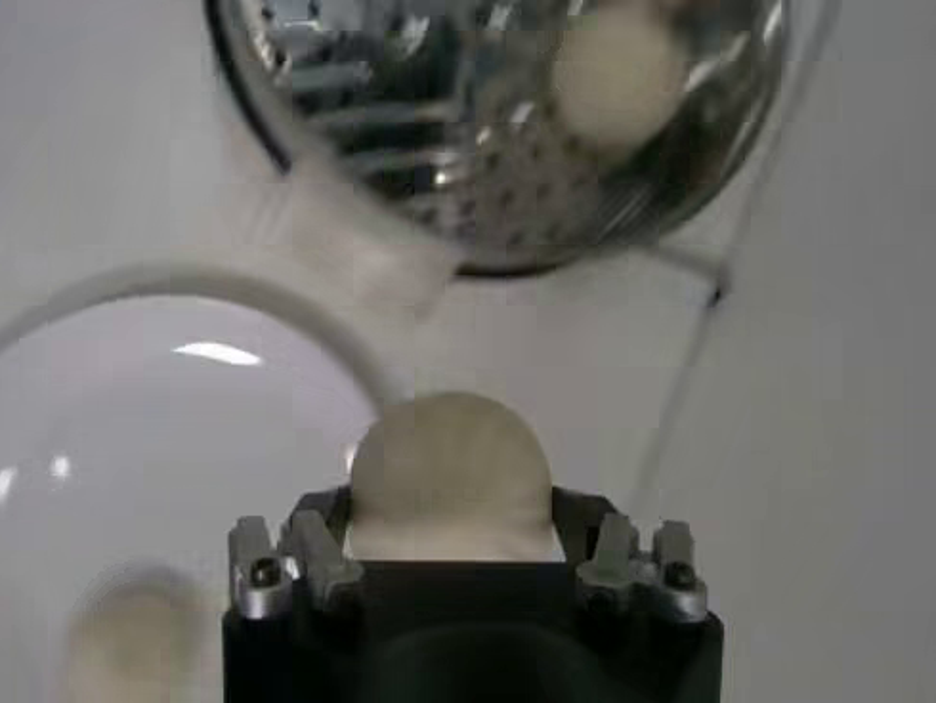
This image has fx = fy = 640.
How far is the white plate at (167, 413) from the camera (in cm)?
41.6
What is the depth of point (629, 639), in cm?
13.9
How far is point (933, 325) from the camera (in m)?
0.391
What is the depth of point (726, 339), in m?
0.542
